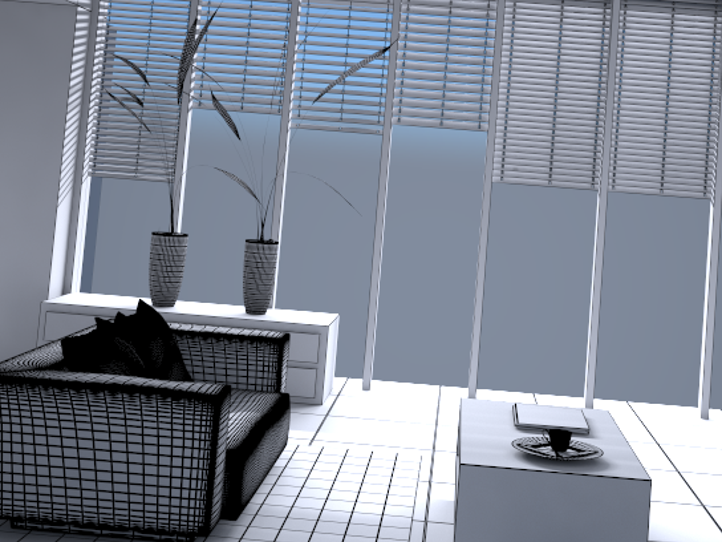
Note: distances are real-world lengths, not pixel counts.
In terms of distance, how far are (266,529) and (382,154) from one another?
328 cm

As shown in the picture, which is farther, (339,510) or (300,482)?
(300,482)

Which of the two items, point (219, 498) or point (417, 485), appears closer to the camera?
point (219, 498)

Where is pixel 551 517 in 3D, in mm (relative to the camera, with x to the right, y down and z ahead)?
(646, 819, 4080)

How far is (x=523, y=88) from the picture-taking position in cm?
733

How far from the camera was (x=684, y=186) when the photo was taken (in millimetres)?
7314

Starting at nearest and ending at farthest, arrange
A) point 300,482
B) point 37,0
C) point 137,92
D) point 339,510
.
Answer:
point 339,510, point 300,482, point 37,0, point 137,92

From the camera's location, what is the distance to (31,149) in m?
7.25

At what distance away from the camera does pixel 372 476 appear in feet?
17.7

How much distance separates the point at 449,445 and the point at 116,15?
354cm

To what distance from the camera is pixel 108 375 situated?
4324 millimetres

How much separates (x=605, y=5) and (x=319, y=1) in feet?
7.11

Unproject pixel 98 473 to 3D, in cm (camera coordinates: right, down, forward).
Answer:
(-89, 67, 420)

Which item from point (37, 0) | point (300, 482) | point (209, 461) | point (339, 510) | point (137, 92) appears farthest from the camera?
point (137, 92)

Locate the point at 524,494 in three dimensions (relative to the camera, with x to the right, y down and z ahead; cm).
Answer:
(56, 74, 408)

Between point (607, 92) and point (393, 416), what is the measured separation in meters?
2.38

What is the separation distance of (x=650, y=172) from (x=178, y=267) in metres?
2.98

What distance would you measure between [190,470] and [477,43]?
403 cm

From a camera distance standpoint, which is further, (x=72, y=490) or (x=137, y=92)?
(x=137, y=92)

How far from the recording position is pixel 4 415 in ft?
13.8

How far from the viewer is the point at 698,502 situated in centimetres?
533

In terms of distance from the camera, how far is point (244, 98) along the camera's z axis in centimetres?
751

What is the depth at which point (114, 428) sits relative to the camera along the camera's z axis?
418cm
